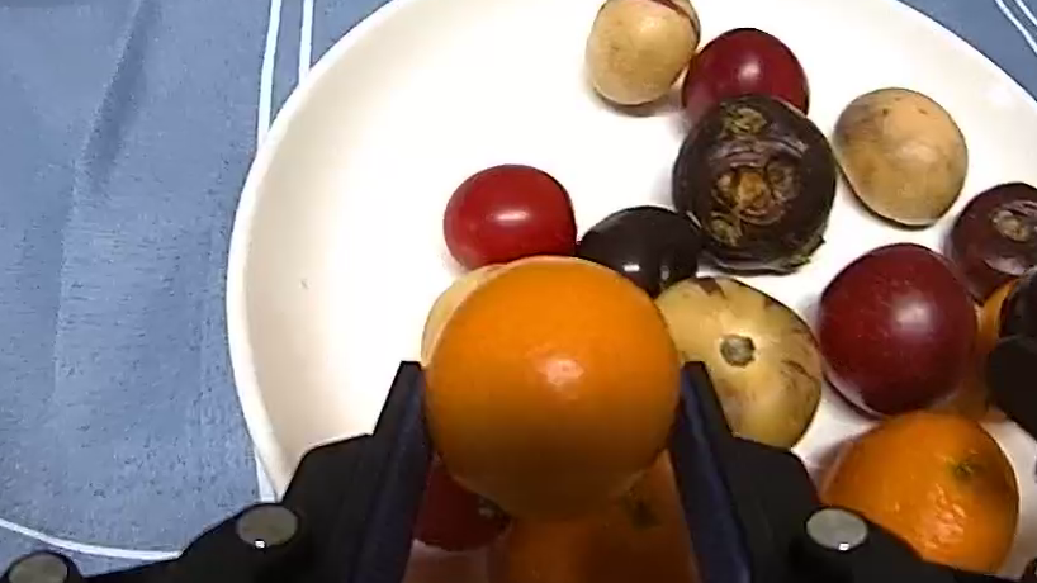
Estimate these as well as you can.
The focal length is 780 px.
How wide do my fingers need to spread to hold the orange seen at x=552, y=387? Tell me briefly.
roughly 1.4 inches
What is the Euclidean distance between the orange seen at x=552, y=387 and the white plate seen at x=346, y=165? Tell me briefly.
4.9 inches
Order the white plate seen at x=346, y=165 and the orange seen at x=552, y=387 by distance to the camera: which is closest? Tell me briefly.
The orange is nearer.
